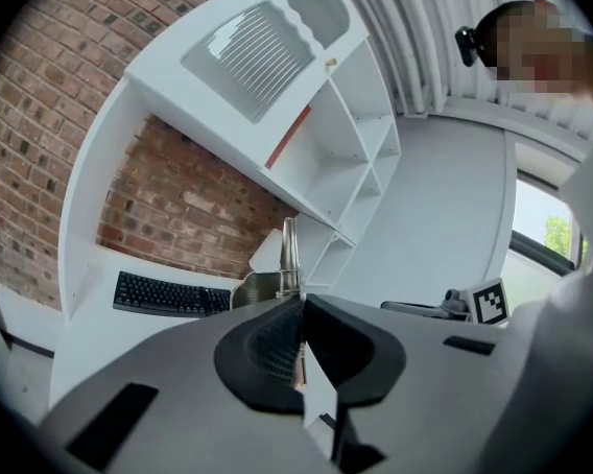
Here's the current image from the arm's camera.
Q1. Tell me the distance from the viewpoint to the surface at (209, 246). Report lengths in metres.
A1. approx. 0.62 metres

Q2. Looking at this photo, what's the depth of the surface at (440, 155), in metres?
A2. approx. 0.87 metres

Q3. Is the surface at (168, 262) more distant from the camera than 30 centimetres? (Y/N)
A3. Y

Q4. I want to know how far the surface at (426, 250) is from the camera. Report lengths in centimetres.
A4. approx. 83 centimetres

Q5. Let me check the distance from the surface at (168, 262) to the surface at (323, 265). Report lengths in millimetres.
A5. approx. 751 millimetres

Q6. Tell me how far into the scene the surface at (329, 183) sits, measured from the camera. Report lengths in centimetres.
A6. approx. 67 centimetres

